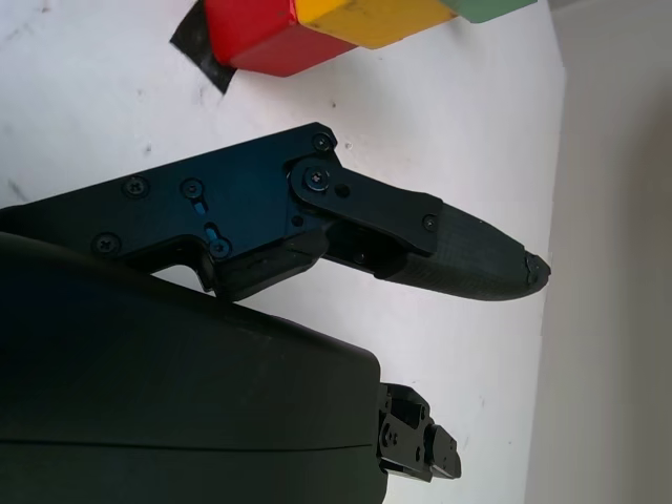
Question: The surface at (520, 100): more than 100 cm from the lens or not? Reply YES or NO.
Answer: NO

